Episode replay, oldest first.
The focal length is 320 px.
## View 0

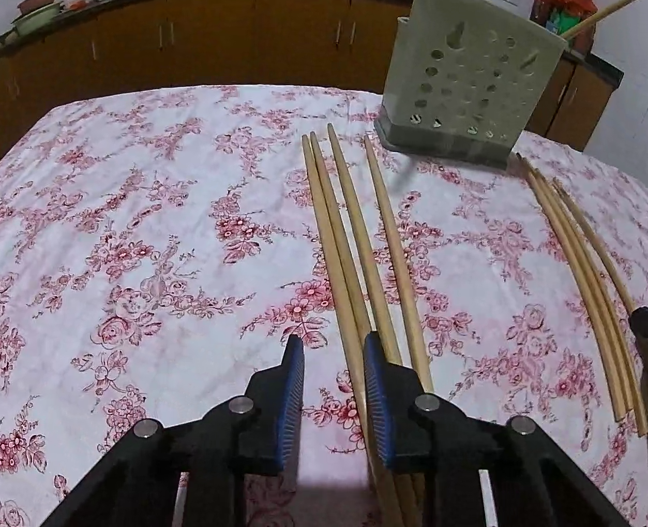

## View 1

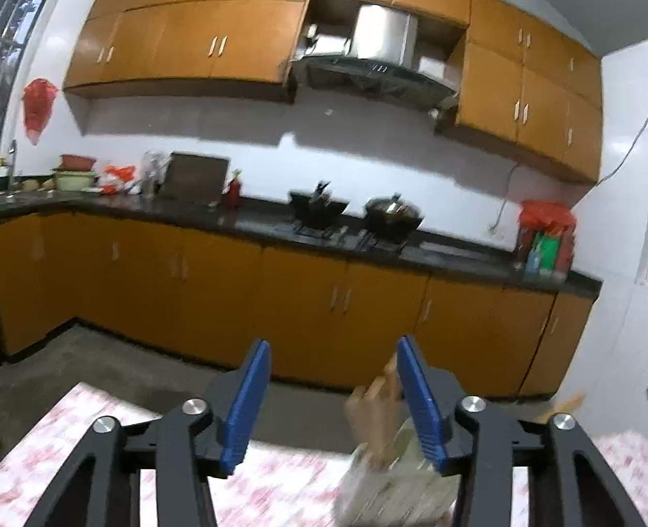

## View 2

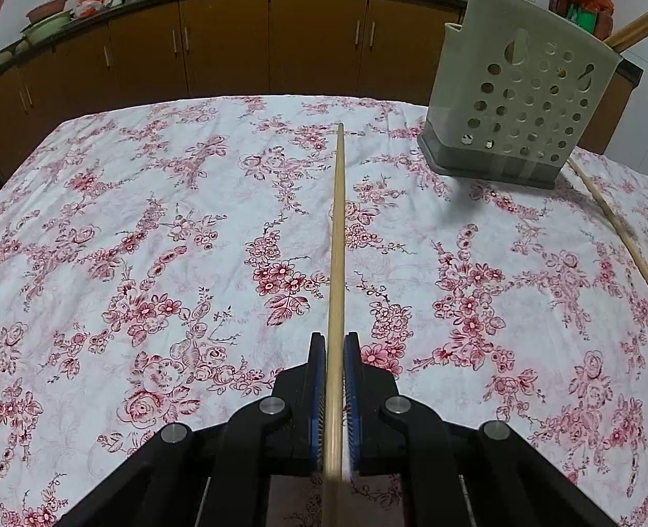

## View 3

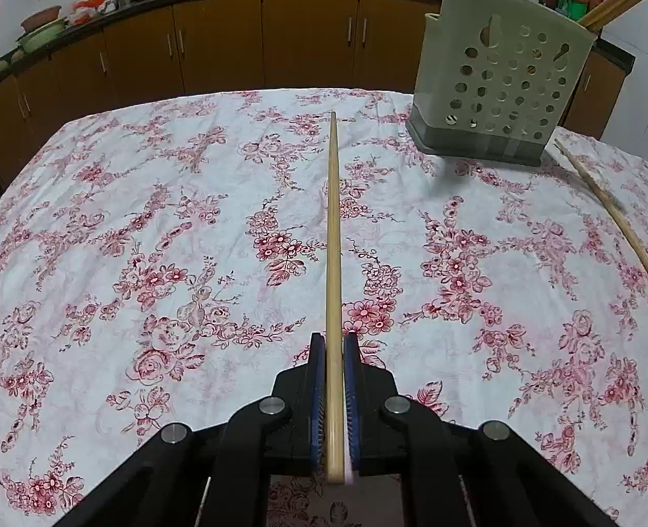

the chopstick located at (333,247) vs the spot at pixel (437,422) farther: the chopstick located at (333,247)
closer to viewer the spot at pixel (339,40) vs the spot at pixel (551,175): the spot at pixel (551,175)
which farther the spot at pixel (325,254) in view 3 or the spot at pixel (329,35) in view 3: the spot at pixel (329,35) in view 3
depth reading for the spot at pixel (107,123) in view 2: 261 millimeters
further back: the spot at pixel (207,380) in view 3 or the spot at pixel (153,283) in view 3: the spot at pixel (153,283) in view 3
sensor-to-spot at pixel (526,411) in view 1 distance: 1466 millimeters
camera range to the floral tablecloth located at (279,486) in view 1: 326 millimeters
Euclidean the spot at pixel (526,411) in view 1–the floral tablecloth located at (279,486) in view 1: 1799 millimeters
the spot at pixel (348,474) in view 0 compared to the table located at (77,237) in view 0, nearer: the spot at pixel (348,474) in view 0
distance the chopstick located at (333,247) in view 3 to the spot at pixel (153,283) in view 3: 93 millimeters
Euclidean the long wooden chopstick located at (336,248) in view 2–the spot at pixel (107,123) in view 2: 302 millimeters
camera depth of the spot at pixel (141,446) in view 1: 64 millimeters
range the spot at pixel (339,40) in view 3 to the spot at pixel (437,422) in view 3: 1346 millimeters
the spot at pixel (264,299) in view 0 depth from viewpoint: 145 millimeters
